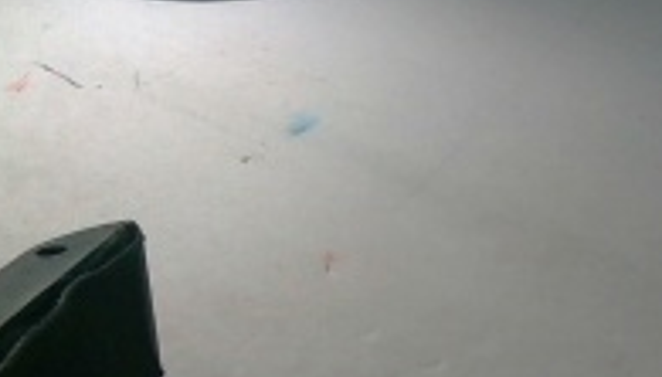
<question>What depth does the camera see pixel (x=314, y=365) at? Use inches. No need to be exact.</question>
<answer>~6 inches</answer>
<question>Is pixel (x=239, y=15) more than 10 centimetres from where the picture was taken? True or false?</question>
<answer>true</answer>
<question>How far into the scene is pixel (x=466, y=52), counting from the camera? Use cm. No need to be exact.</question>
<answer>~27 centimetres</answer>
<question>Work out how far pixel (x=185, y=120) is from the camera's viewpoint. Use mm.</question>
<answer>~236 millimetres</answer>
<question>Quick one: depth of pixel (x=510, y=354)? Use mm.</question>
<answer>~157 millimetres</answer>
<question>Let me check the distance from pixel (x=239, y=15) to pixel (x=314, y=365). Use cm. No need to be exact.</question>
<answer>~17 centimetres</answer>
